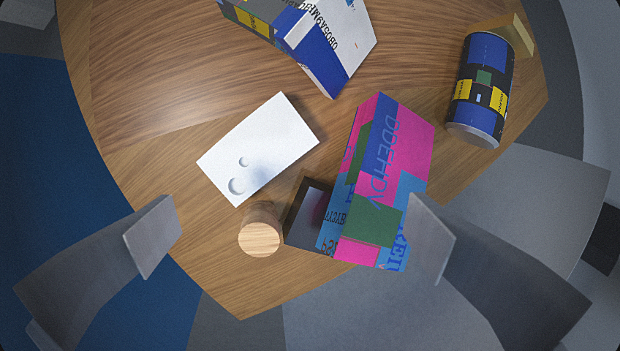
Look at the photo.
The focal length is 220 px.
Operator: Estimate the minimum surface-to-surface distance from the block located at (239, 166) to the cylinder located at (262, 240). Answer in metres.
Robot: 0.011 m
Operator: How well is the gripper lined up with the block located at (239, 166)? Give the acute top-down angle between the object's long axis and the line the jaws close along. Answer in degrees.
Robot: 36 degrees
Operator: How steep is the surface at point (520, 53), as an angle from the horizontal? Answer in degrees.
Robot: 90 degrees
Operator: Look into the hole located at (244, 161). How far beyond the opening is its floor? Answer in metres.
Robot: 0.004 m
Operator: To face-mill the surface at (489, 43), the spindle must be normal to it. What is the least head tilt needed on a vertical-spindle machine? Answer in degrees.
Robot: 51 degrees
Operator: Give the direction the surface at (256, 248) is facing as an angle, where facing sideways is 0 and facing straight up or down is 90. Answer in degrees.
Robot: 90 degrees
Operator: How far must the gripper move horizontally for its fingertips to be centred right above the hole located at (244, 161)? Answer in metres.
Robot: 0.029 m
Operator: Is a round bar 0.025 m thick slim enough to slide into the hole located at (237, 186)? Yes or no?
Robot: No
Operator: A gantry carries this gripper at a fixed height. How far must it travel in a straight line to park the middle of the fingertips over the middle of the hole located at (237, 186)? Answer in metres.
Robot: 0.037 m
